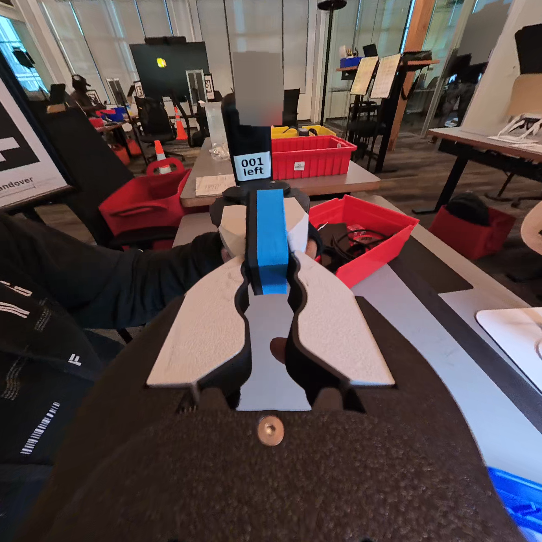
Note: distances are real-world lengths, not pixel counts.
The segment joining pixel x=540, y=115 and pixel x=508, y=426 has a length of 6.8 ft.
Judging by eye, pixel x=440, y=0 is 13.5 ft from the camera.
Of the two, pixel x=508, y=426 and pixel x=540, y=115, the one nearest the camera is pixel x=508, y=426.
Of pixel x=41, y=186 and pixel x=536, y=253, the more distant from the viewpoint is pixel x=536, y=253.
